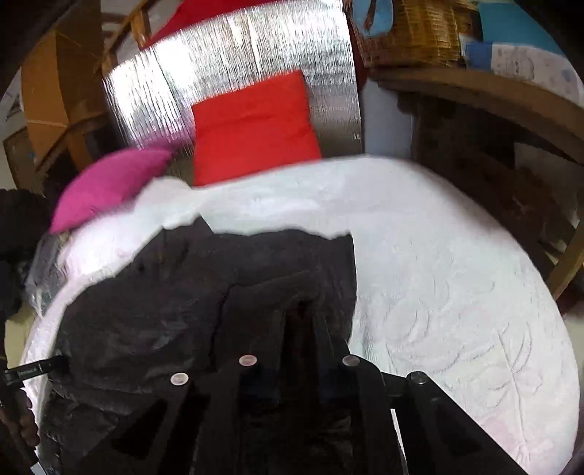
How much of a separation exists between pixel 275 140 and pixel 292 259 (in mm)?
457

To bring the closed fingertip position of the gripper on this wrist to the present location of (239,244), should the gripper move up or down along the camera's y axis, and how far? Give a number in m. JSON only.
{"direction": "up", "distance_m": 0.052}

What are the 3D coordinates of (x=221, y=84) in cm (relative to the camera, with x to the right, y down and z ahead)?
(-26.0, -59.8, 58.2)

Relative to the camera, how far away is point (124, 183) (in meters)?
0.41

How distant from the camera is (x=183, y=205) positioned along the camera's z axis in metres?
0.47

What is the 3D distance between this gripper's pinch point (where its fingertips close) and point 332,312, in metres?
0.06

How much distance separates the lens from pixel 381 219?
1.000ft

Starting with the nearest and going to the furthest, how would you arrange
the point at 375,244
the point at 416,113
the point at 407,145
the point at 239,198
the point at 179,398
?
the point at 179,398, the point at 375,244, the point at 239,198, the point at 416,113, the point at 407,145

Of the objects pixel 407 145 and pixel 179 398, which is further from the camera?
pixel 407 145

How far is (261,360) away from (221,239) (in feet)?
0.85

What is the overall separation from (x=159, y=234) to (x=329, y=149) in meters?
0.65

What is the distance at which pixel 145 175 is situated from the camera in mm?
493

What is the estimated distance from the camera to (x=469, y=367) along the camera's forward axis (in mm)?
136

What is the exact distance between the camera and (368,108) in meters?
0.64

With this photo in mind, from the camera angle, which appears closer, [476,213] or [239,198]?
[476,213]

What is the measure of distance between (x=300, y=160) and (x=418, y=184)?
0.31m

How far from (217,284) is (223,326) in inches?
2.20

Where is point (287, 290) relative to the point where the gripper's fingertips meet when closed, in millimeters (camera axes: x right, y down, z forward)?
(-8, -7, 67)

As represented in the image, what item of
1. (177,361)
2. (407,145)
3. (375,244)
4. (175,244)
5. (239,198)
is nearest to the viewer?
(177,361)

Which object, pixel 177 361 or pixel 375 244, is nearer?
pixel 177 361

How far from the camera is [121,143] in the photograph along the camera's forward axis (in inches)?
25.80

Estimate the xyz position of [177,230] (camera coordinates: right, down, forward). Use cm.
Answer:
(-21.5, -4.8, 36.8)

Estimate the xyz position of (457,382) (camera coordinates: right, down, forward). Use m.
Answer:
(0.137, 0.107, 0.131)

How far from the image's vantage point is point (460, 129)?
1.657 ft

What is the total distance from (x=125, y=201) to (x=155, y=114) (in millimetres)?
492

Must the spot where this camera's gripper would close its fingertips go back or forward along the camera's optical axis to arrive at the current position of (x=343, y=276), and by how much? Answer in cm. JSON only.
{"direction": "forward", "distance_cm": 7.3}

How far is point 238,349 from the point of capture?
6.52 inches
